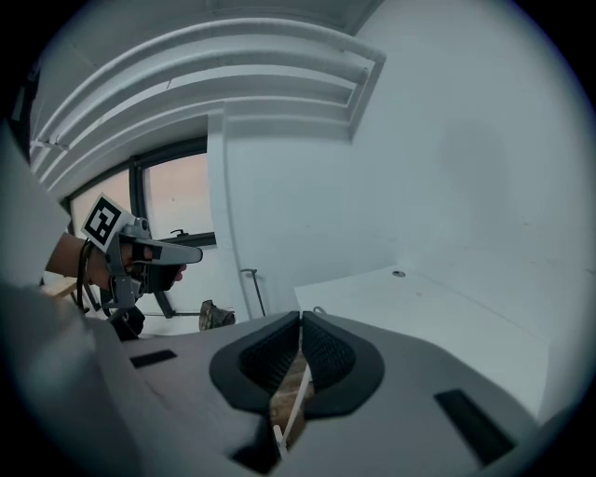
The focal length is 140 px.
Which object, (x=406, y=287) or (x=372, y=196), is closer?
(x=406, y=287)

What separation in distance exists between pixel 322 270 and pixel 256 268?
0.539 metres

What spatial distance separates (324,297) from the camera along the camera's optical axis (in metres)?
0.520

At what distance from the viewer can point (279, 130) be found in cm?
84.5

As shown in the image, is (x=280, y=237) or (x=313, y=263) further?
(x=313, y=263)

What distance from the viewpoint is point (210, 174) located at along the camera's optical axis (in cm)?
77.8

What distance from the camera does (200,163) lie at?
3.270 feet

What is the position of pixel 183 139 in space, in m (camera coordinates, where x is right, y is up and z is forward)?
(-1.014, 0.907, 0.858)

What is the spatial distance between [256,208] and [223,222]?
24.6cm

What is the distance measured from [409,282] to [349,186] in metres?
0.825

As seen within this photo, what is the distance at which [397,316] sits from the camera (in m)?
0.375

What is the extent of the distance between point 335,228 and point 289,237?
381 mm

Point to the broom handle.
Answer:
[295,410]

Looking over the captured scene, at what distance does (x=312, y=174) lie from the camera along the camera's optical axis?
971 millimetres

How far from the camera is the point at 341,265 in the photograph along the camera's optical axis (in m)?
1.199

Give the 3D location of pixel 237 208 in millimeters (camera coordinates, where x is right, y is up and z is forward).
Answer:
(-423, 236, 907)

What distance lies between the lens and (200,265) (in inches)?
47.69

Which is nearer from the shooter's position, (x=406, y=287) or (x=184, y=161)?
(x=406, y=287)
